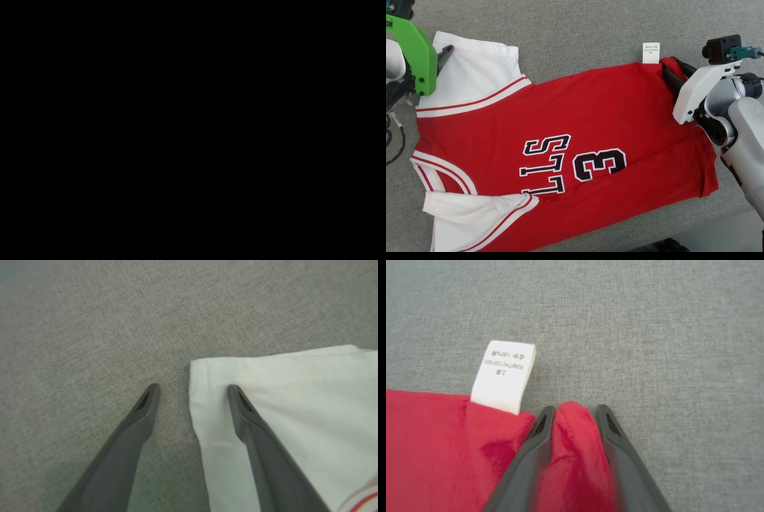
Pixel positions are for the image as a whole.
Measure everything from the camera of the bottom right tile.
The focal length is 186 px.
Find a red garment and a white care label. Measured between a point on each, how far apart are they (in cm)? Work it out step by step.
Red garment: pixel (402, 449), depth ~ 10.7 cm
White care label: pixel (502, 376), depth ~ 8.8 cm
Gap in the image plane ~ 7.9 cm
Depth gap = 10.7 - 8.8 = 1.9 cm
Distance = sqrt(gap in the image plane**2 + depth gap**2) = sqrt(7.9**2 + 1.9**2) = 8.1 cm
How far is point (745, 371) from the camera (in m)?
0.09
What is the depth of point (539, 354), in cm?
11.3
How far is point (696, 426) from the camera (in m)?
0.09
